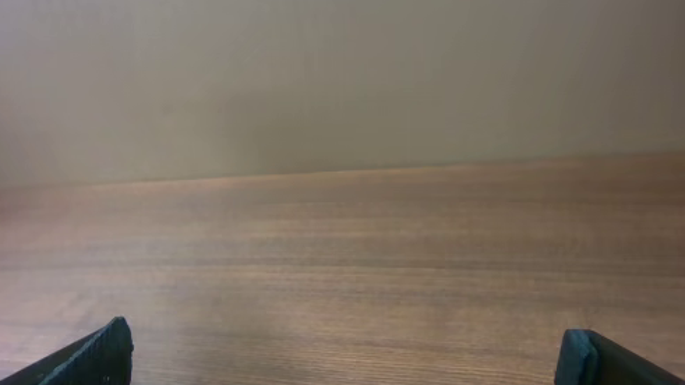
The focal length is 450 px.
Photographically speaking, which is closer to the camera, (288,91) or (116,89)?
(288,91)

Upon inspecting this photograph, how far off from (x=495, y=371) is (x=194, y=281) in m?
0.307

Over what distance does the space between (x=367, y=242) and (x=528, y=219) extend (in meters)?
0.169

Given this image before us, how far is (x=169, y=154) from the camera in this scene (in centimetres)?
73.0

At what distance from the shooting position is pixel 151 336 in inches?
15.92

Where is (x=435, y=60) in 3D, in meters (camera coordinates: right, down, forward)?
(0.119, -0.167, 0.568)

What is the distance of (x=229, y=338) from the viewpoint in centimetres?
38.5

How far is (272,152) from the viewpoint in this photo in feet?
2.246

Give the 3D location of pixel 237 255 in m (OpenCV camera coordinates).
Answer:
(-0.114, 0.069, 0.500)

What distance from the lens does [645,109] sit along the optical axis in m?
0.535

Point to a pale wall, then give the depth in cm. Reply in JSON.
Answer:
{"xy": [356, 46], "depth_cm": 58.3}

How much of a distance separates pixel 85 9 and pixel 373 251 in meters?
0.547

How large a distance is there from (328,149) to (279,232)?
175 millimetres

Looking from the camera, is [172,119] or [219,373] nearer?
[219,373]

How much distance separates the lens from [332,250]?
18.89 inches

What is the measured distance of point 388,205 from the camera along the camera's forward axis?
1.784 ft

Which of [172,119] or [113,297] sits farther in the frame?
[172,119]

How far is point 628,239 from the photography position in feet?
1.345
